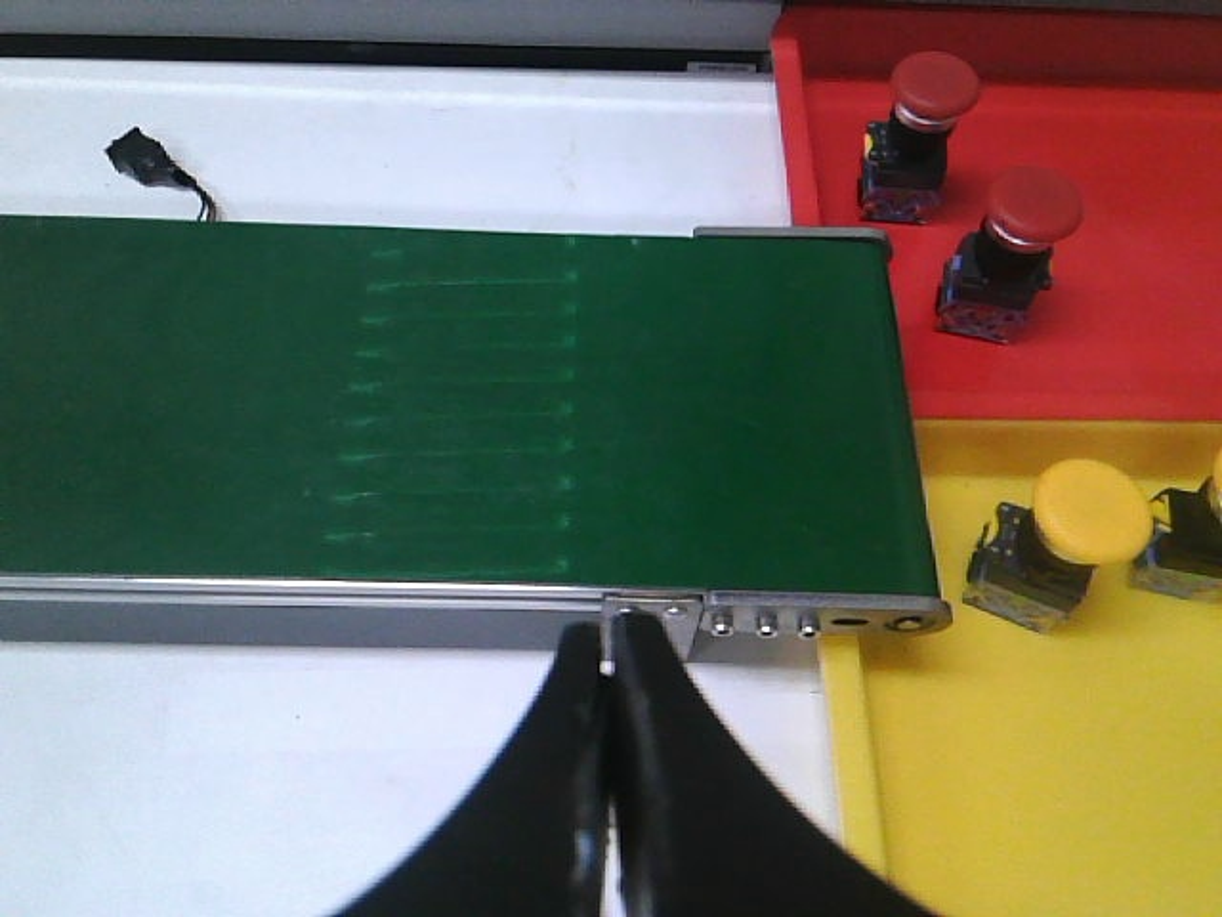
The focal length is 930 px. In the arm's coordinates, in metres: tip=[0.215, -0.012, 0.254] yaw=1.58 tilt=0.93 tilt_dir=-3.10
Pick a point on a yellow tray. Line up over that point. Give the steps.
Yellow tray: at (1024, 772)
Going straight down, the gripper lands at: (653, 913)
Offset right in the image: about 0.133 m
Offset up in the image: about 0.041 m
Image right, in the arm's axes = (cos(yaw), sin(yaw)) = (cos(1.58), sin(1.58)) = (-0.009, 1.000)
Image up, in the arm's axes = (-sin(yaw), cos(yaw)) = (-1.000, -0.009)
Move = offset right * image right + offset up * image up = 0.133 * (-0.009, 1.000) + 0.041 * (-1.000, -0.009) = (-0.042, 0.133) m
Target = tip + move = (0.215, -0.012) + (-0.042, 0.133) = (0.173, 0.121) m
Distance to move = sqrt((-0.042)^2 + 0.133^2) = 0.139 m
Already lined up (within 0.02 m)? 0.139 >= 0.02, so no
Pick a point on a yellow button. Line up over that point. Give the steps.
Yellow button: at (1093, 514)
Going straight down, the gripper lands at: (653, 913)
Offset right in the image: about 0.147 m
Offset up in the image: about 0.102 m
Image right, in the arm's axes = (cos(yaw), sin(yaw)) = (cos(1.58), sin(1.58)) = (-0.009, 1.000)
Image up, in the arm's axes = (-sin(yaw), cos(yaw)) = (-1.000, -0.009)
Move = offset right * image right + offset up * image up = 0.147 * (-0.009, 1.000) + 0.102 * (-1.000, -0.009) = (-0.103, 0.146) m
Target = tip + move = (0.215, -0.012) + (-0.103, 0.146) = (0.112, 0.134) m
Distance to move = sqrt((-0.103)^2 + 0.146^2) = 0.179 m
Already lined up (within 0.02 m)? 0.179 >= 0.02, so no
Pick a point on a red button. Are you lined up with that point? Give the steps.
Red button: at (936, 85)
Going straight down, the gripper lands at: (653, 913)
Offset right in the image: about 0.135 m
Offset up in the image: about 0.303 m
Image right, in the arm's axes = (cos(yaw), sin(yaw)) = (cos(1.58), sin(1.58)) = (-0.009, 1.000)
Image up, in the arm's axes = (-sin(yaw), cos(yaw)) = (-1.000, -0.009)
Move = offset right * image right + offset up * image up = 0.135 * (-0.009, 1.000) + 0.303 * (-1.000, -0.009) = (-0.304, 0.132) m
Target = tip + move = (0.215, -0.012) + (-0.304, 0.132) = (-0.089, 0.120) m
Distance to move = sqrt((-0.304)^2 + 0.132^2) = 0.331 m
Lined up (within 0.02 m)? 0.331 >= 0.02, so no
